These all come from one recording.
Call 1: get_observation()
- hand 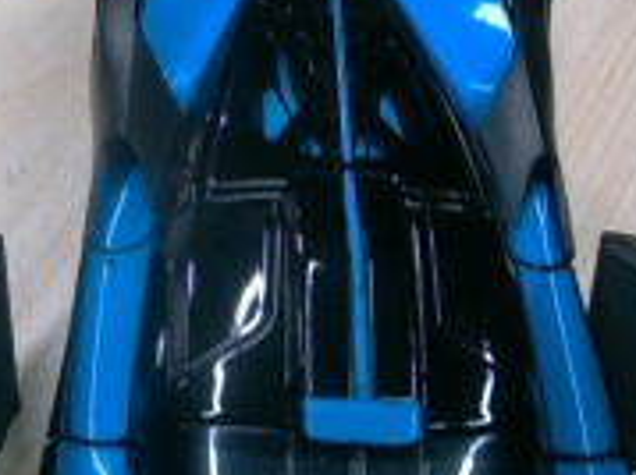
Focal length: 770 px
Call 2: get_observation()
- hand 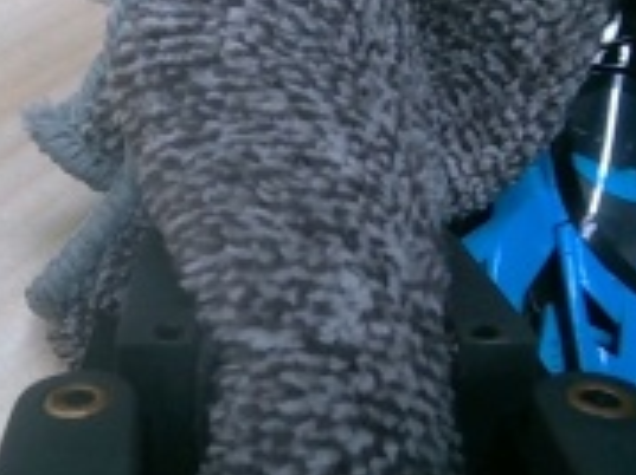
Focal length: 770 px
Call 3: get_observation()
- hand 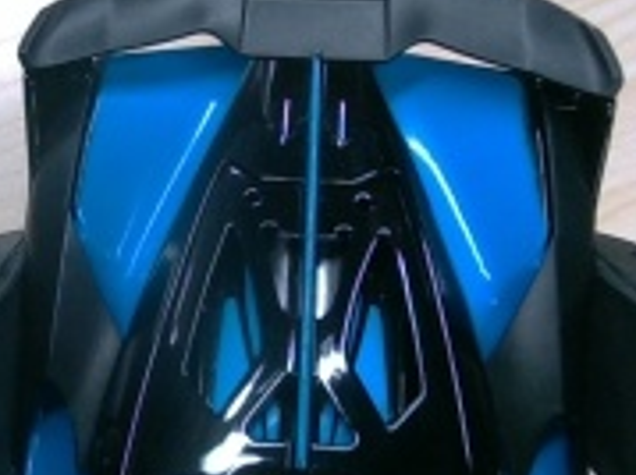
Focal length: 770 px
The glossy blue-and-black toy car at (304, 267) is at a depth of 7.9 cm.
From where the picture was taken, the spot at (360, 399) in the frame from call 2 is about 6.5 cm away.
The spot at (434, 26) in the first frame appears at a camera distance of 10.9 cm.
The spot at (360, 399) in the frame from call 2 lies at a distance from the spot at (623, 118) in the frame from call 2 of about 8.5 cm.
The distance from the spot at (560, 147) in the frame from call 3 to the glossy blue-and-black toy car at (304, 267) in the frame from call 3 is 3.0 cm.
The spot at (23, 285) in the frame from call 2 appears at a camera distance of 11.7 cm.
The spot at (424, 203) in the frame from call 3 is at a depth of 8.0 cm.
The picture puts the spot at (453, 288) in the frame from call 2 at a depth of 7.9 cm.
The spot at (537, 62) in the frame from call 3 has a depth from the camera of 8.5 cm.
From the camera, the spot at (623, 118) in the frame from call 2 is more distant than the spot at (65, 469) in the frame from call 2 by 7.1 cm.
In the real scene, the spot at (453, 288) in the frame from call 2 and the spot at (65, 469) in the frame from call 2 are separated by 4.1 cm, point to point.
